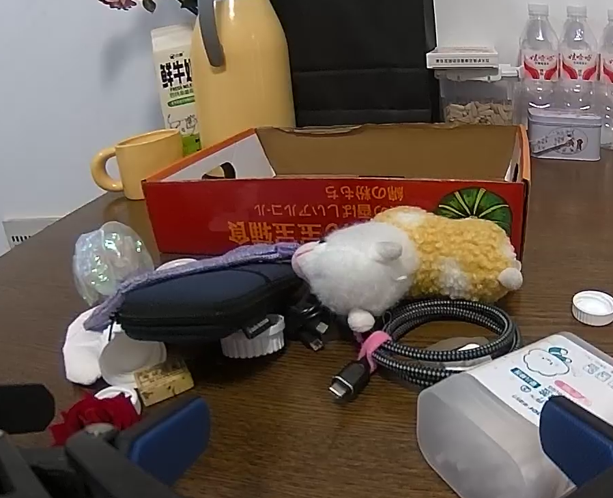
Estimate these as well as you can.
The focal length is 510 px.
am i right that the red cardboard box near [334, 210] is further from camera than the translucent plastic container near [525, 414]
Yep
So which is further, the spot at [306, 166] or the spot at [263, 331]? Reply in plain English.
The spot at [306, 166] lies farther out.
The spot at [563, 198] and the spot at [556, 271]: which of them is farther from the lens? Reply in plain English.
the spot at [563, 198]
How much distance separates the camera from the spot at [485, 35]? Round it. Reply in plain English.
The camera is 73cm from the spot at [485, 35].
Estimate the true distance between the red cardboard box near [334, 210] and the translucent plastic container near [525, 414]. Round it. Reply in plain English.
It's about 24cm.
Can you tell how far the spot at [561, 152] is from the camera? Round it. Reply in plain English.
About 64cm.
